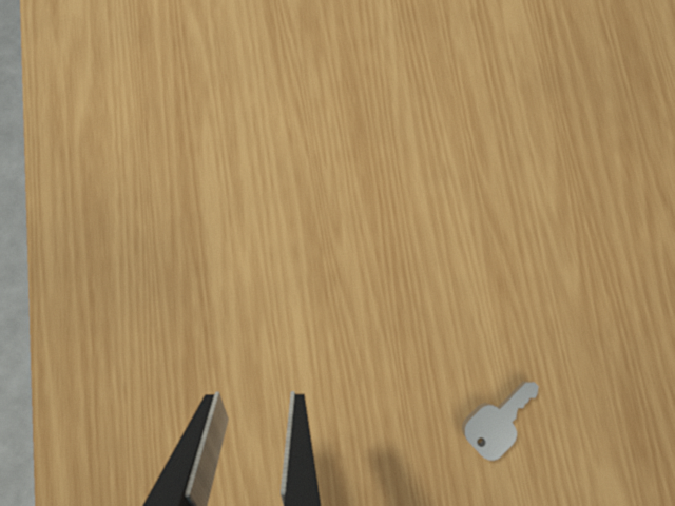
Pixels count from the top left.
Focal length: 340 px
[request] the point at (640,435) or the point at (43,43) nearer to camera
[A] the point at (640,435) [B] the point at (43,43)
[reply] A
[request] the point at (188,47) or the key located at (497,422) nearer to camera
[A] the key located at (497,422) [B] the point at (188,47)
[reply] A
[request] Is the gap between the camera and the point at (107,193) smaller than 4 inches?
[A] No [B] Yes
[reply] A
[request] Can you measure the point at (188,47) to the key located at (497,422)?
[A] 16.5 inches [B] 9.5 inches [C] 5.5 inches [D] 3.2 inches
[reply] B
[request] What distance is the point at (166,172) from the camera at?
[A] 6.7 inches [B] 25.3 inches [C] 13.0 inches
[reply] A
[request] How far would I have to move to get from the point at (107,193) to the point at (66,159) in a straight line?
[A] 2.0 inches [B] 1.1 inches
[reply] B
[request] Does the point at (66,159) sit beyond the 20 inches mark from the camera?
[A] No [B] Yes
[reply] A
